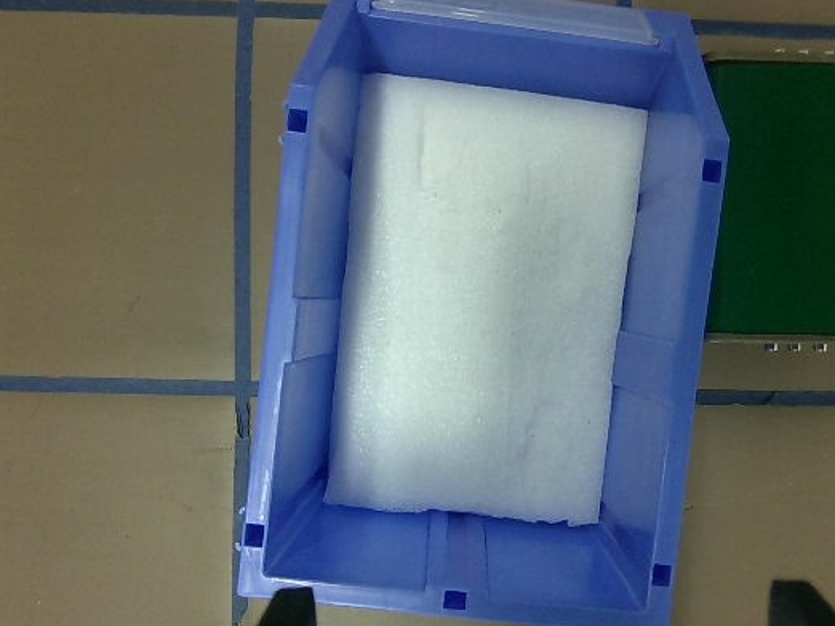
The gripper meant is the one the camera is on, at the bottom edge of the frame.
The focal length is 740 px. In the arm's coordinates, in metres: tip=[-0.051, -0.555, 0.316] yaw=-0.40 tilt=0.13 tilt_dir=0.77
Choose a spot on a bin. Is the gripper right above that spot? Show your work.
Bin: pixel (282, 431)
Spot straight below the gripper: (480, 436)
Gap right in the image: about -0.096 m
Gap up in the image: about 0.017 m
Image right, in the arm's axes = (cos(yaw), sin(yaw)) = (cos(-0.40), sin(-0.40)) = (0.921, -0.389)
Image up, in the arm's axes = (-sin(yaw), cos(yaw)) = (0.389, 0.921)
Move = gap right * image right + gap up * image up = -0.096 * (0.921, -0.389) + 0.017 * (0.389, 0.921) = (-0.082, 0.053) m
Target = tip + move = (-0.051, -0.555) + (-0.082, 0.053) = (-0.133, -0.502) m
Distance to move = sqrt((-0.082)^2 + 0.053^2) = 0.098 m
Lined up (within 0.02 m)? 0.098 >= 0.02, so no
